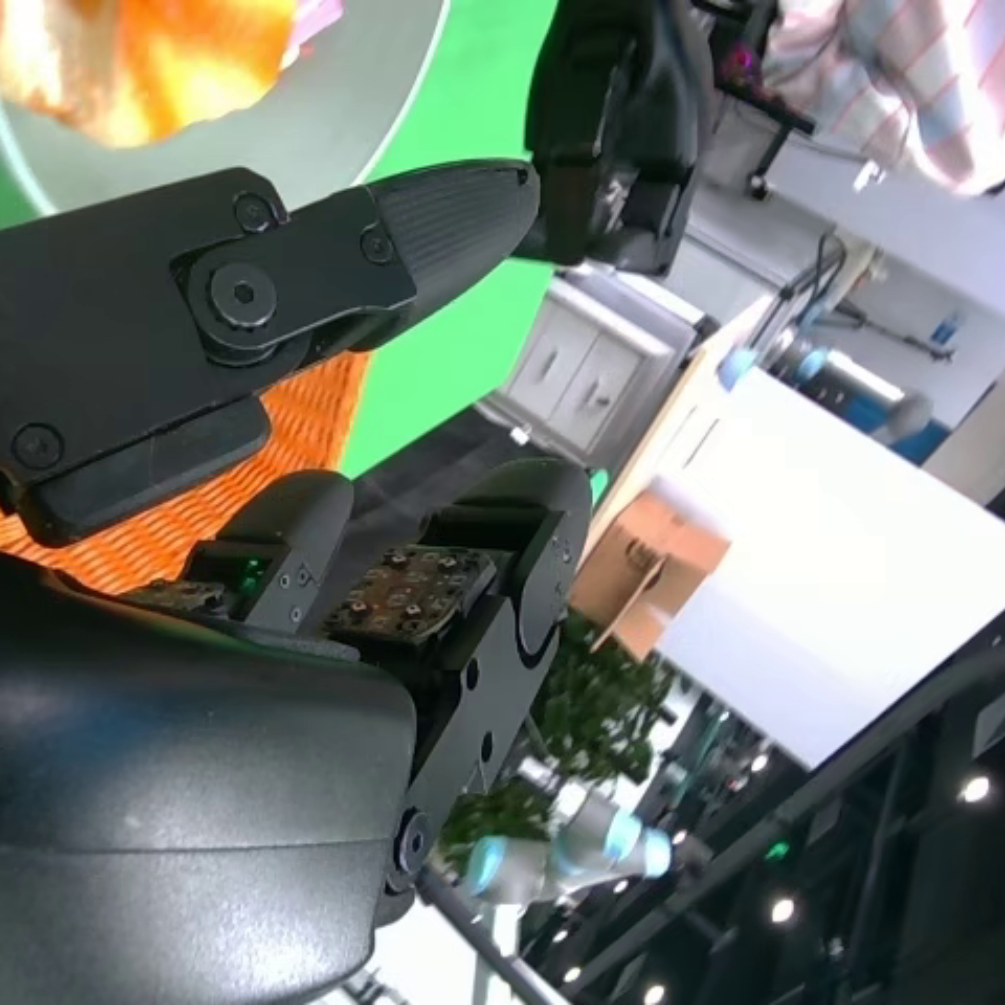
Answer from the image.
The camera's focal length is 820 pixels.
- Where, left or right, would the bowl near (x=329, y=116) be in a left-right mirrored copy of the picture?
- Right
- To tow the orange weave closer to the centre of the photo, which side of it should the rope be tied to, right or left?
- Right
